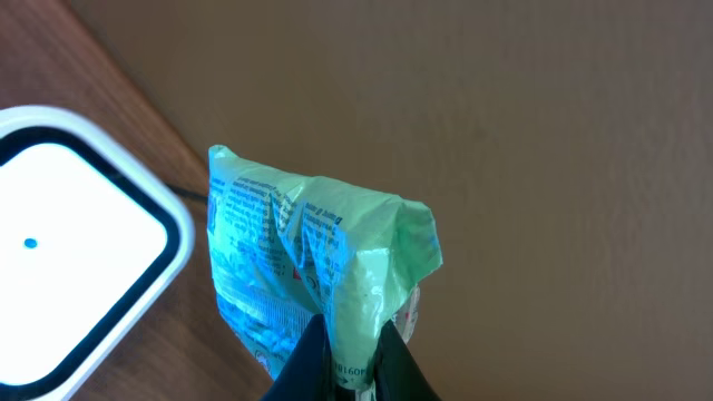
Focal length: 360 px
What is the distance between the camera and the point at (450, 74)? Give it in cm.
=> 18.0 centimeters
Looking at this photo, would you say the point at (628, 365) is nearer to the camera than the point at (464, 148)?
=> no
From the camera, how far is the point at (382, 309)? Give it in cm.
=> 7.8 centimeters
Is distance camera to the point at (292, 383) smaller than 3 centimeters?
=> no
